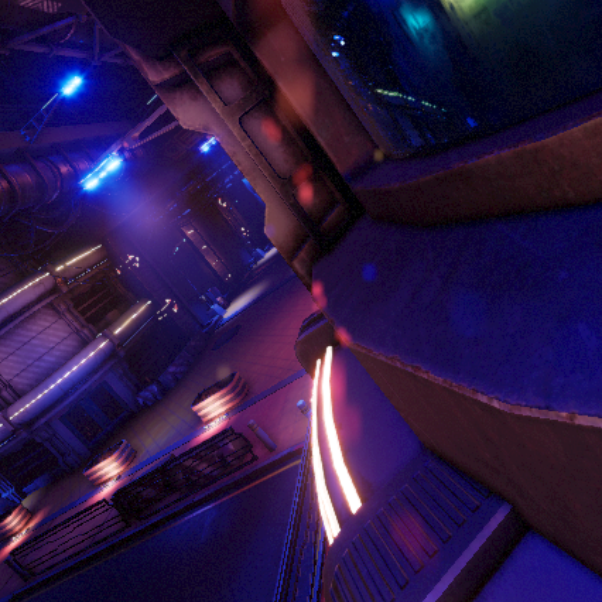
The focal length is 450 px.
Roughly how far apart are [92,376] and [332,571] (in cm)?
2562

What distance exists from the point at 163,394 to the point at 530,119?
26.5 m

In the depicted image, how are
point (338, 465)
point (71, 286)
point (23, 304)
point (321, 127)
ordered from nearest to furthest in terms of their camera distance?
point (338, 465), point (321, 127), point (23, 304), point (71, 286)

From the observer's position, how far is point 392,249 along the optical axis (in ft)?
6.30

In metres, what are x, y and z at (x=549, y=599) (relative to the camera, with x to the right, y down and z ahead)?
(0.67, 0.79, 1.30)

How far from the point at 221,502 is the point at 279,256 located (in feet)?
92.0

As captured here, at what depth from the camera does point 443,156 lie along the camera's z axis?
1.57m

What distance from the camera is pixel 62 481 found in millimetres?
24911

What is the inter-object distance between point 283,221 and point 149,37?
159 cm

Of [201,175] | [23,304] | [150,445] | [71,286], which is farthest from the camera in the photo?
[201,175]

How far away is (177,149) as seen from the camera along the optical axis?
25.3m

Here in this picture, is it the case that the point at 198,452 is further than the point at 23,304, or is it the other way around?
the point at 23,304

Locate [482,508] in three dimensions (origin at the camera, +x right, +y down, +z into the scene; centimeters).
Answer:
(58, 65, 152)

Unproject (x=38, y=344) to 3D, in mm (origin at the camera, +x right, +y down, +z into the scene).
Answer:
(-13431, 2037, 23993)

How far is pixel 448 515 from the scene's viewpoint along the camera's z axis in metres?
1.58

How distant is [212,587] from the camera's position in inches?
418

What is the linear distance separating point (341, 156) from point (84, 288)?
92.4 feet

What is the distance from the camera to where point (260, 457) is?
13325 millimetres

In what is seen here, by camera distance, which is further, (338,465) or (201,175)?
(201,175)

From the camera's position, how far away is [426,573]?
148 cm

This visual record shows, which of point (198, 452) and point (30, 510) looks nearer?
point (198, 452)

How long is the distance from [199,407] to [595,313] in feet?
59.3

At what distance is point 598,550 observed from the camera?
1.12m
